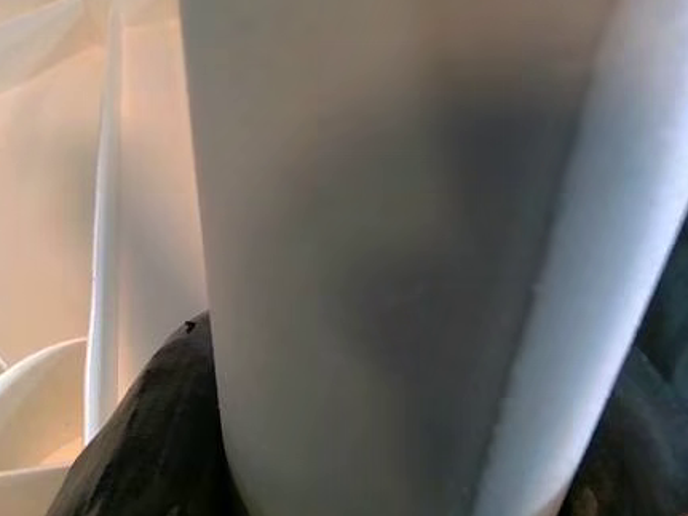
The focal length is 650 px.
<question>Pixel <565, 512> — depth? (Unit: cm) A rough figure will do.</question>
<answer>That's 6 centimetres.</answer>
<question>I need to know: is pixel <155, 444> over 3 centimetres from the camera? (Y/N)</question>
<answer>Y</answer>
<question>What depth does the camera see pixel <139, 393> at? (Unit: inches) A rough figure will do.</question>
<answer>3 inches or so.</answer>
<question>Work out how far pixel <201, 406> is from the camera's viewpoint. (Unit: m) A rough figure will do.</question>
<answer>Roughly 0.07 metres.</answer>
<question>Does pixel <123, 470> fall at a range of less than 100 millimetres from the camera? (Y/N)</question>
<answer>Y</answer>
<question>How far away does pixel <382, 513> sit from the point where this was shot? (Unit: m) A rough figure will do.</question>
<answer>Maybe 0.06 metres.</answer>
